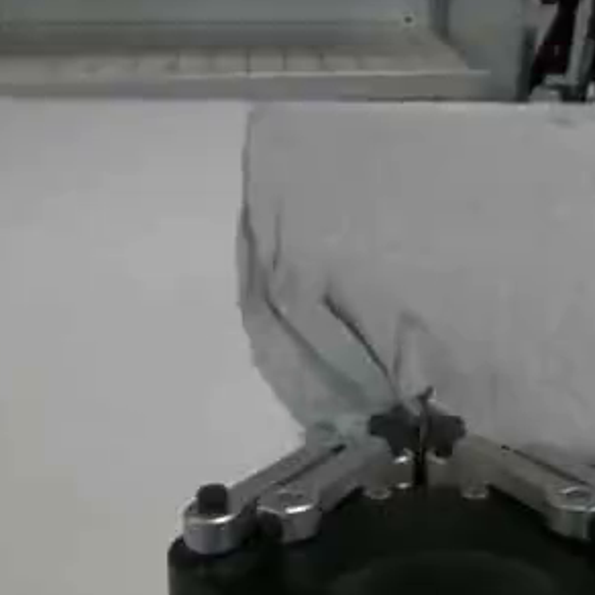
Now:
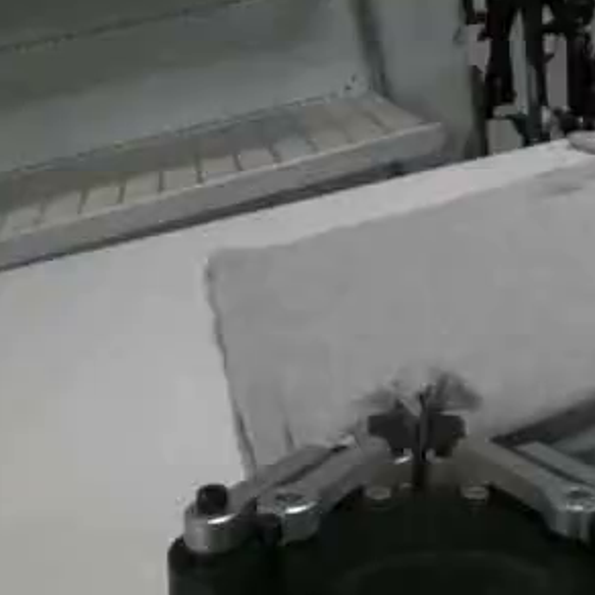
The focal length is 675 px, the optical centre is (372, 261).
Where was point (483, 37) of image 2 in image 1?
[551, 1]
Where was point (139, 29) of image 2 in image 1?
out of view
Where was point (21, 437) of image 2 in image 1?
[43, 224]
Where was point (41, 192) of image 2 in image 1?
[97, 48]
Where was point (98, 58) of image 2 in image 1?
out of view
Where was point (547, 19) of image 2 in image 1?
out of view
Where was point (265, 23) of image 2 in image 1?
out of view
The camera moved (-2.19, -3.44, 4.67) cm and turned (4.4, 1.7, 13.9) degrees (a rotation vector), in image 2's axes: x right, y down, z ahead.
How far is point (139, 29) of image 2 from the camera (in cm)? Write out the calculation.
Match in image 1: out of view, so can't triangulate
Estimated depth ~ 117.9 cm
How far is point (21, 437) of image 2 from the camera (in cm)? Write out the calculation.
Match in image 1: (43, 224)
Lens distortion: small
With the camera's turn undone = (43, 224) rotated by (-4.4, -1.7, -13.9) degrees = (24, 359)
Disparity in y = 359 - 437 = -78 px
Pixels from centre = 359 - 261 = 98 px
Depth = (focal length * move down - pixels from centre * move ahead) / disparity = (675 * (-3.44) - 98 * 4.67) / (-78) = (-2322 - 457.66) / (-78) = -2779.66 / (-78) = 35.6 cm
